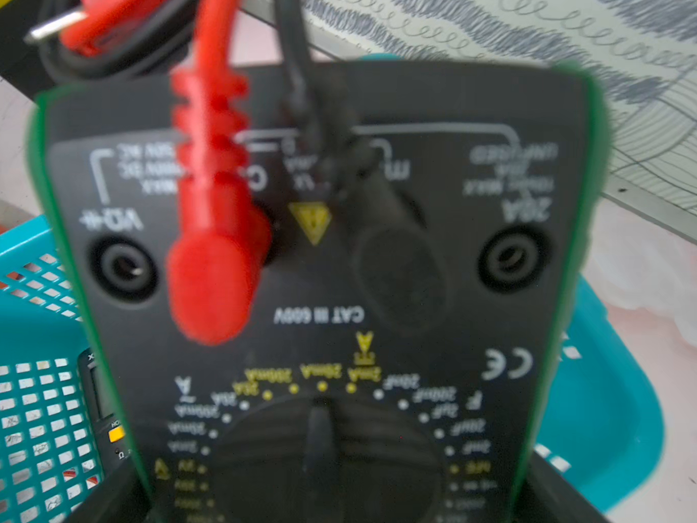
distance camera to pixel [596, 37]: 25.6 cm
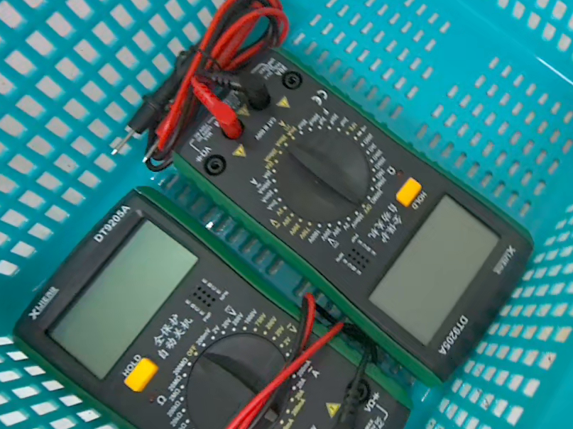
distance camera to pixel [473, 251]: 21.8 cm
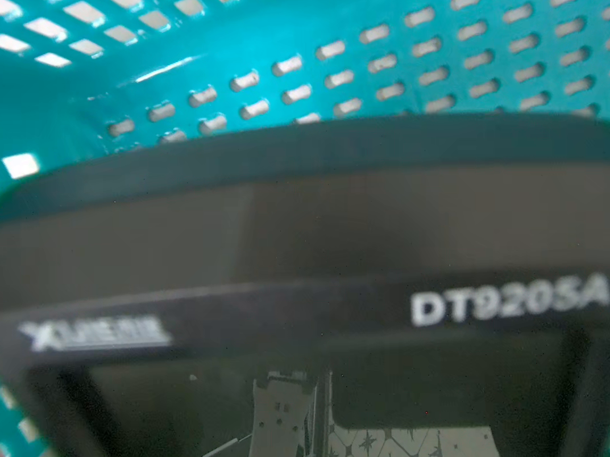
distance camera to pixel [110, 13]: 10.5 cm
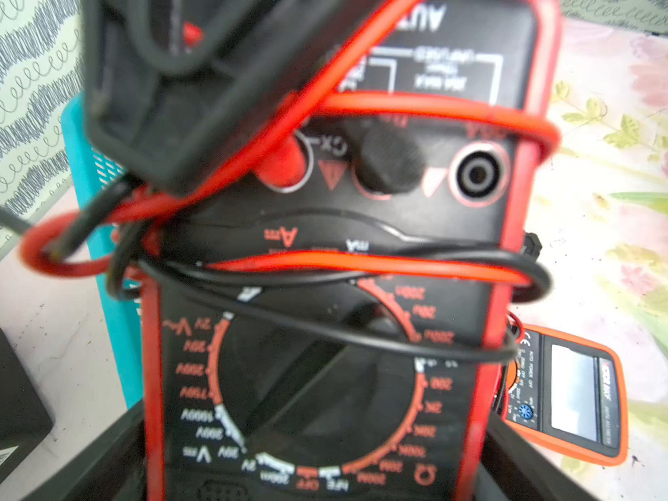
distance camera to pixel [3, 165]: 31.0 cm
